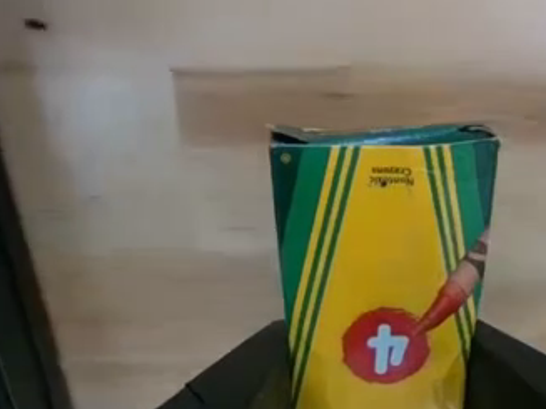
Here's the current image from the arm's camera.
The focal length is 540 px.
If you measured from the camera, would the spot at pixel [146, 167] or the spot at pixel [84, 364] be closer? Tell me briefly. That would be the spot at pixel [146, 167].
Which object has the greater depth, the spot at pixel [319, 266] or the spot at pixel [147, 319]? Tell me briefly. The spot at pixel [147, 319] is deeper.
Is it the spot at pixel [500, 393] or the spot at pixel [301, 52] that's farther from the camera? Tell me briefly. It would be the spot at pixel [301, 52].
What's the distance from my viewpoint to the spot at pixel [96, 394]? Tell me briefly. I'd say 162 millimetres.
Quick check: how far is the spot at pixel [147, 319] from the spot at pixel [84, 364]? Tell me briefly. I get 27 millimetres.
